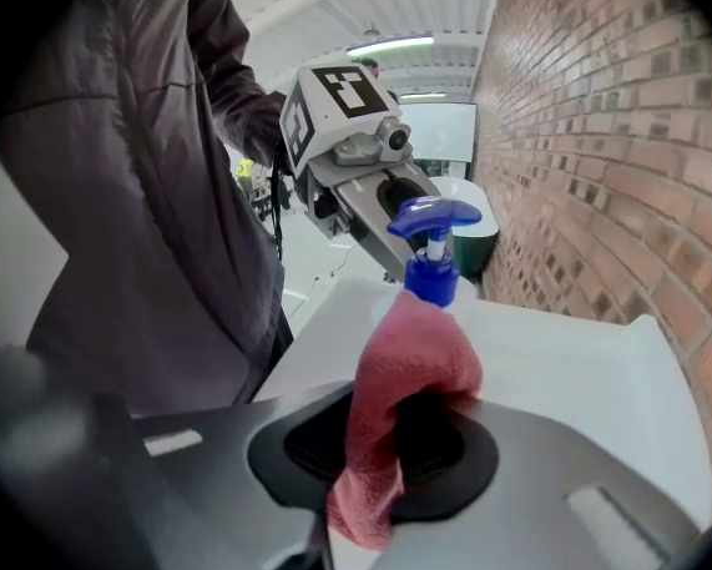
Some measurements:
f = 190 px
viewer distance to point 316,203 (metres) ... 0.15
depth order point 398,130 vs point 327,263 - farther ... point 327,263
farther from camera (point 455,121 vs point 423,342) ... point 455,121
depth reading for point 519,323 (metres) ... 0.18
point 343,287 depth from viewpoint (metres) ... 0.27
